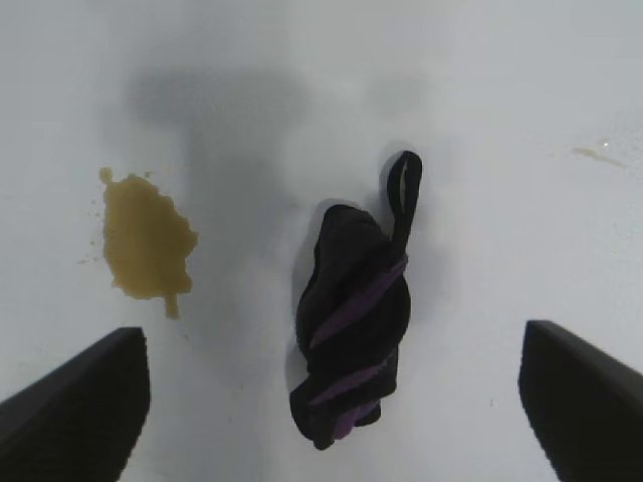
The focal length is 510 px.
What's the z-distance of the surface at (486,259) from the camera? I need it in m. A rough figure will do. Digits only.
0.24
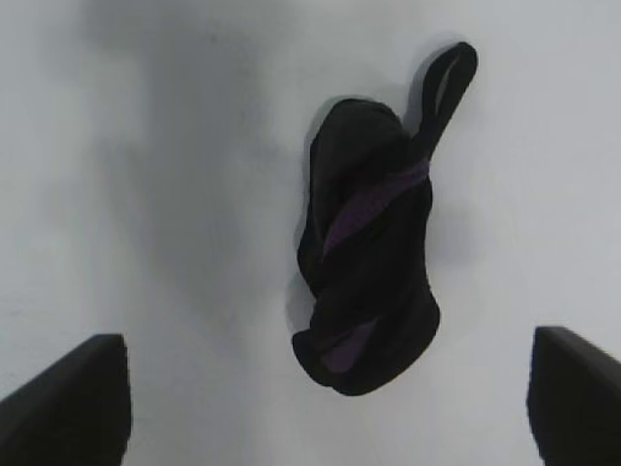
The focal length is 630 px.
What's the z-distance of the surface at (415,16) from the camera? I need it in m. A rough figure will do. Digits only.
0.24
